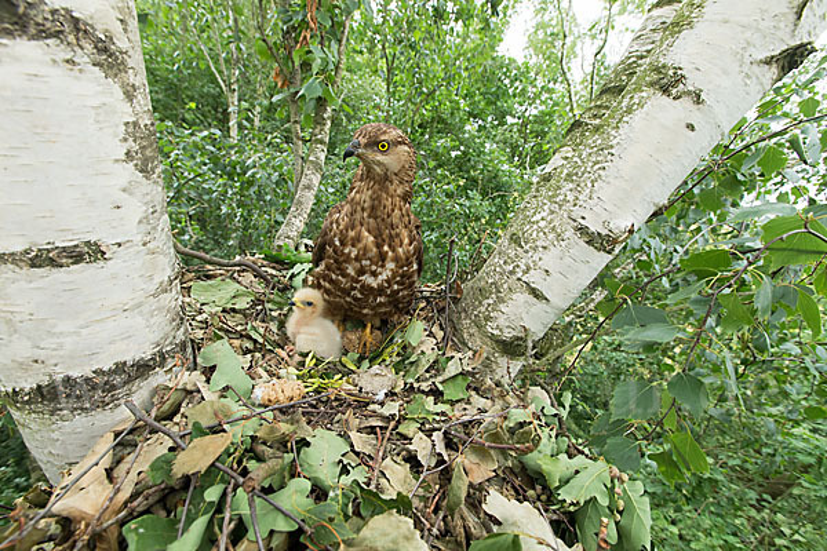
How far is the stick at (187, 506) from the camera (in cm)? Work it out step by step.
Endpoints: (196, 474), (178, 538)
Real size ≈ 4.4 cm
Size in the image = √((196 − 178)² + (538 − 474)²) = 66 px
Focal length ≈ 470 px
Distance from the camera = focal length × real size ÷ size in the image = 470 × 4.4 ÷ 66 = 31.3 cm
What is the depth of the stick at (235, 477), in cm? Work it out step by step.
Endpoints: (126, 400), (305, 533)
Real size ≈ 15.3 cm
Size in the image = √((305 − 126)² + (533 − 400)²) = 223 px
Distance from the camera = focal length × real size ÷ size in the image = 470 × 15.3 ÷ 223 = 32.2 cm
